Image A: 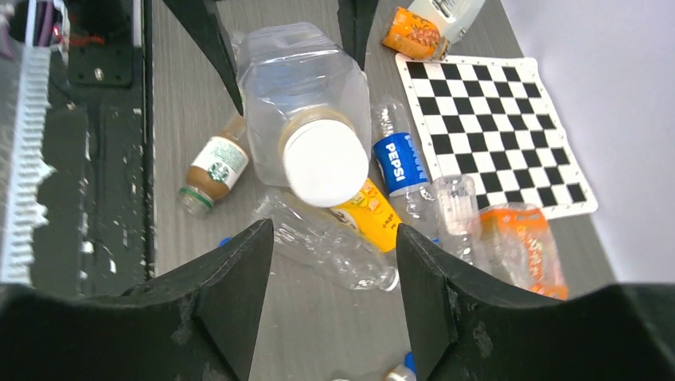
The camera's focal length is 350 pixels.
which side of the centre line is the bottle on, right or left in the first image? left
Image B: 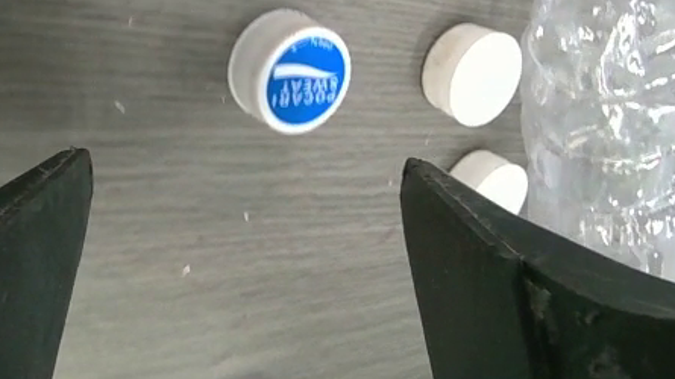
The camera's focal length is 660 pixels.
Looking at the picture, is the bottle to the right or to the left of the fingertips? right
